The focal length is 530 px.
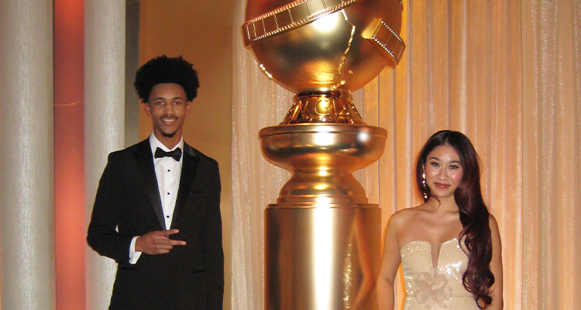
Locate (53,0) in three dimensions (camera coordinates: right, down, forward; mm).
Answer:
(-1402, -913, 3141)

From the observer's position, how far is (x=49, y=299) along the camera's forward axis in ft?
9.76

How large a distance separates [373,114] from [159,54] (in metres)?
1.35

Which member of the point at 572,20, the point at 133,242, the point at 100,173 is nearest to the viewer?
the point at 133,242

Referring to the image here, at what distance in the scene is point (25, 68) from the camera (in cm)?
292

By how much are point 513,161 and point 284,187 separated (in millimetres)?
1176

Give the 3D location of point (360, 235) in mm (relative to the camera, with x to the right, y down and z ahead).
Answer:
(285, 329, 2162)

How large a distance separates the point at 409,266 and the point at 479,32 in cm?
128

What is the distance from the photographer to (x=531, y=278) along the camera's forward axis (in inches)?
98.7

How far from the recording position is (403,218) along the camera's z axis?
91.4 inches

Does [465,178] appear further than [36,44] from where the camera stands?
No

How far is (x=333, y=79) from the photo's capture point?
2203 millimetres

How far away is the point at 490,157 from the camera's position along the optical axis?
2676 mm

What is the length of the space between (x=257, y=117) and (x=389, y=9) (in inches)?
46.0

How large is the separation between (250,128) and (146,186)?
1001mm

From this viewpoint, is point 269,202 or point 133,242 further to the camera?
point 269,202

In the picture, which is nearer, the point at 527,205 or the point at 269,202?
the point at 527,205

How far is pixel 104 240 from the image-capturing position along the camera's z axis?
2100 millimetres

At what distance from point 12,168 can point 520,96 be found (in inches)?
106

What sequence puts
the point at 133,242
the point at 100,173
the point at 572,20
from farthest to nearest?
1. the point at 100,173
2. the point at 572,20
3. the point at 133,242

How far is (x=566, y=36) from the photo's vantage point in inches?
99.2

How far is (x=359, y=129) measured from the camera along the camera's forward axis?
2154mm

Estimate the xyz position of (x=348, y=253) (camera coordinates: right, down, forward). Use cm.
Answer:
(23, 39, 213)
